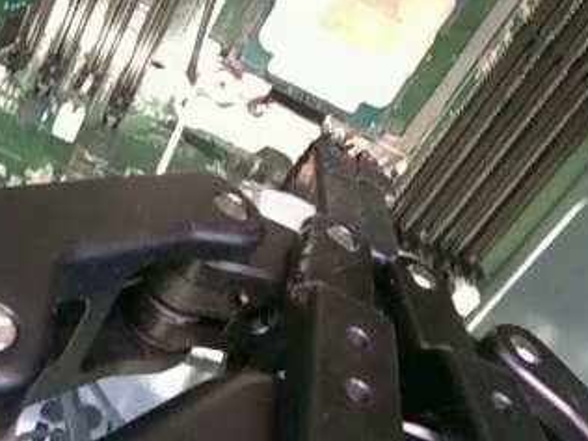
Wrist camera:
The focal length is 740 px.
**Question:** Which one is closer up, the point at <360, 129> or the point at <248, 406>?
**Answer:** The point at <248, 406>

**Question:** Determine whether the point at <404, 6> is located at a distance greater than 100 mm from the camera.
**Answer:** Yes

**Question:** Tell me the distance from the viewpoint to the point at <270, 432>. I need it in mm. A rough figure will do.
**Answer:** 78 mm

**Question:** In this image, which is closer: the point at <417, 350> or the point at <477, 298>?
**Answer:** The point at <417, 350>

